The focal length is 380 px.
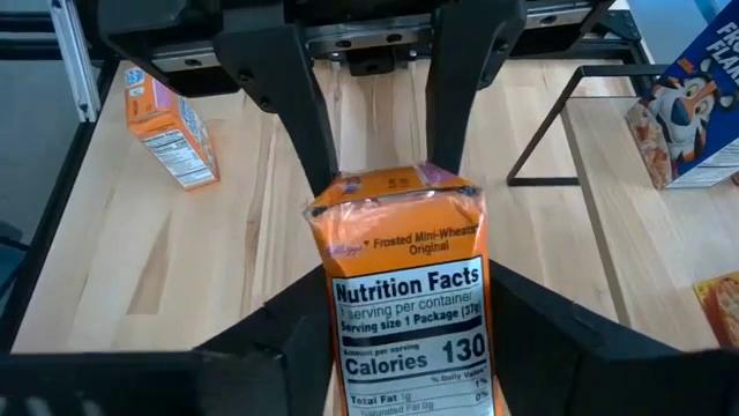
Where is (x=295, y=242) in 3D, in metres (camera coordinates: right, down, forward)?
(-0.090, 0.038, 0.416)

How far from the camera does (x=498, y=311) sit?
0.088 m

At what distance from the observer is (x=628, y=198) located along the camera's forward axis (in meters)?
0.278

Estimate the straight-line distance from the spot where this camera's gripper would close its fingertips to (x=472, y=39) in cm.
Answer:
7.8

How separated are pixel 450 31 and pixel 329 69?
17.13 inches

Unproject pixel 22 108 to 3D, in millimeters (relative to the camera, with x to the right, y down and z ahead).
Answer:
(-469, -133, 490)

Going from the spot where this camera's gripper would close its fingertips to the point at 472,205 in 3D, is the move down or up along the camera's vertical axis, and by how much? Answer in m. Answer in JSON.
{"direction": "up", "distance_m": 0.019}

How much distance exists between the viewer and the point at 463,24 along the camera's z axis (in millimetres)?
120

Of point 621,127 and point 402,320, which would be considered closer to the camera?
point 402,320

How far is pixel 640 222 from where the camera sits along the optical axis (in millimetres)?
270

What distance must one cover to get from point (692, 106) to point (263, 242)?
38.9 centimetres

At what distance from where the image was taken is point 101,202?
1.414 feet

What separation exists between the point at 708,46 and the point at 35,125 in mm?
694

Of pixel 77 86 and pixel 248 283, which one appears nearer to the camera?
pixel 248 283

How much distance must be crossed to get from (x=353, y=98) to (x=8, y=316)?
0.446 m

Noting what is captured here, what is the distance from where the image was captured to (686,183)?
0.886 ft

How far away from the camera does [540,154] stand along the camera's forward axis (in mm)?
470

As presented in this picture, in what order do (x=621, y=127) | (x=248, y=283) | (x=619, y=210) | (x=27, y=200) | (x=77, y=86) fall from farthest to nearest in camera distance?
(x=77, y=86) → (x=27, y=200) → (x=248, y=283) → (x=621, y=127) → (x=619, y=210)

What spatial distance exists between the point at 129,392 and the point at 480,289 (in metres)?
0.070

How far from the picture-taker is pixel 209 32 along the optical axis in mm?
140

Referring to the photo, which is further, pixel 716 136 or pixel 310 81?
pixel 716 136

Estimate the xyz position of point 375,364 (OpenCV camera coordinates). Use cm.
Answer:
(0.0, 3.7, 8.8)

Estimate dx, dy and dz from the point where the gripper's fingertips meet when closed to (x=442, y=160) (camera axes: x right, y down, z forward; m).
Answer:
(0.013, -0.035, 0.021)

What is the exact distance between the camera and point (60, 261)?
400 mm

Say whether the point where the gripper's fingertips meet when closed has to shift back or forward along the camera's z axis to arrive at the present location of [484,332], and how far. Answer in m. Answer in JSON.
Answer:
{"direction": "back", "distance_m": 0.021}

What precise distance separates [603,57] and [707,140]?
367mm

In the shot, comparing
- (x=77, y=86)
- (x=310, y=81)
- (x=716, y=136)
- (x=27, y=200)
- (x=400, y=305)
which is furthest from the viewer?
(x=77, y=86)
